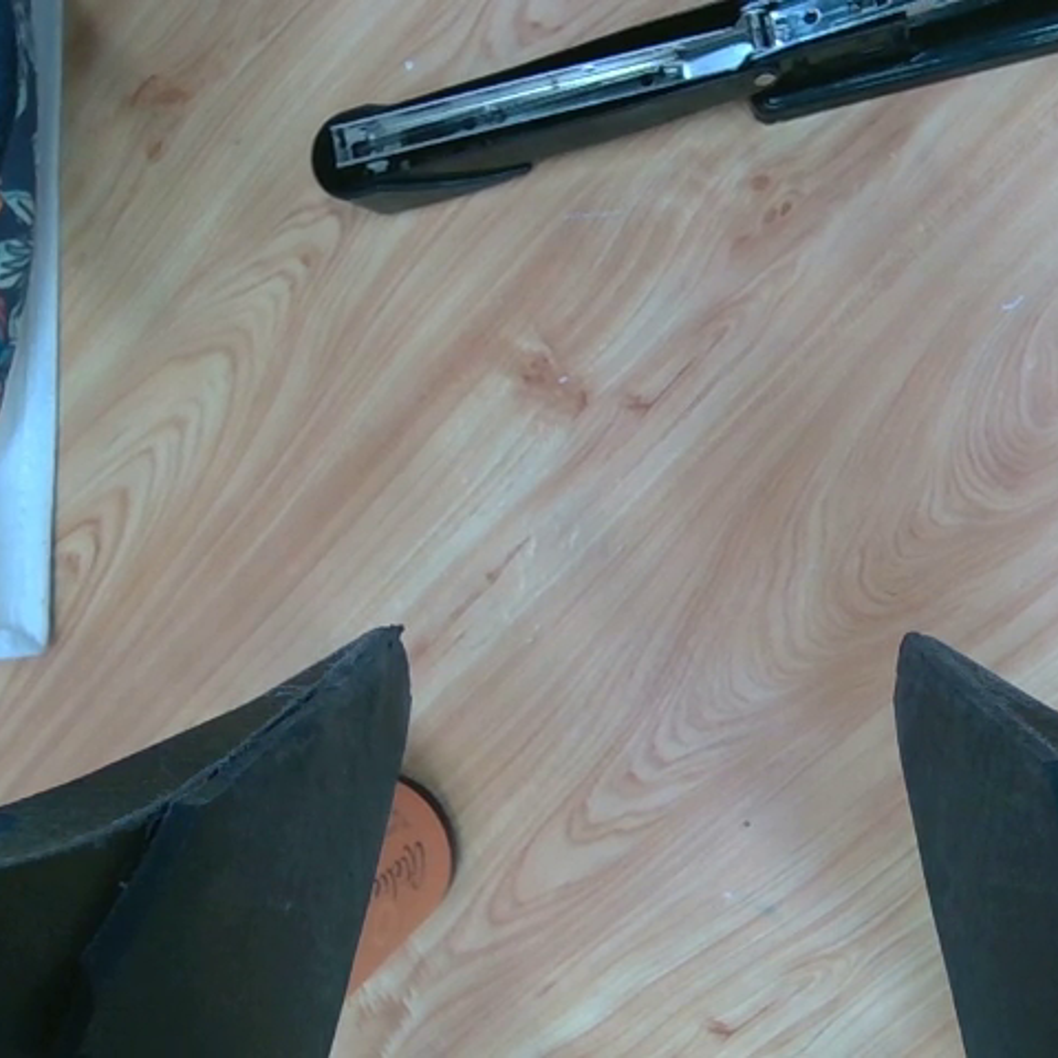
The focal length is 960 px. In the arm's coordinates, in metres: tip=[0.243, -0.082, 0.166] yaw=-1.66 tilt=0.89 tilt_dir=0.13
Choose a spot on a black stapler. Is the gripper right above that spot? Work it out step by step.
Black stapler: pixel (807, 56)
Going straight down, the gripper lands at: (778, 581)
Offset right in the image ≈ 0.008 m
Offset up in the image ≈ 0.152 m
Image right, in the arm's axes = (cos(yaw), sin(yaw)) = (cos(-1.66), sin(-1.66)) = (-0.089, -0.996)
Image up, in the arm's axes = (-sin(yaw), cos(yaw)) = (0.996, -0.089)
Move = offset right · image right + offset up · image up = 0.008 · (-0.089, -0.996) + 0.152 · (0.996, -0.089) = (0.151, -0.021) m
Goal = tip + move = (0.243, -0.082) + (0.151, -0.021) = (0.394, -0.103) m
Length of the move = √(0.151² + (-0.021)²) = 0.152 m
Lined up (within 0.02 m)? 0.152 ≥ 0.02, so no
